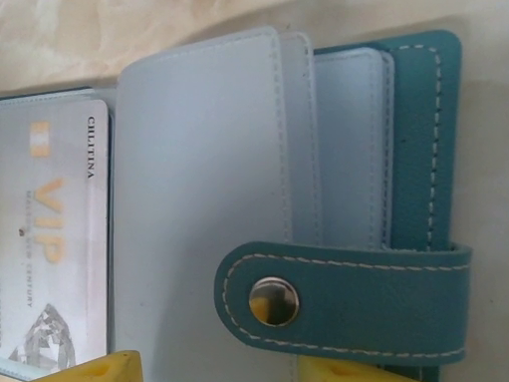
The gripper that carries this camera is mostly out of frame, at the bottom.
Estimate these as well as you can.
How far should you strafe to line up with the VIP card at pixel (48, 247)? Use a full sentence. -> Seen from the wrist camera, the VIP card at pixel (48, 247) is offset from the fingertips by 2.2 inches left.
How far should the end effector advance along its axis to be level with the VIP card at pixel (48, 247)? Use a full sentence. -> The along-axis distance from the fingertips to the VIP card at pixel (48, 247) works out to 1.6 inches.
For alignment with the VIP card at pixel (48, 247), how much vertical motion in the tool frame does the gripper need? Use a full sentence. -> For the arm to point straight at the VIP card at pixel (48, 247), its up/down shift in the gripper's own frame is 0.4 inches up.
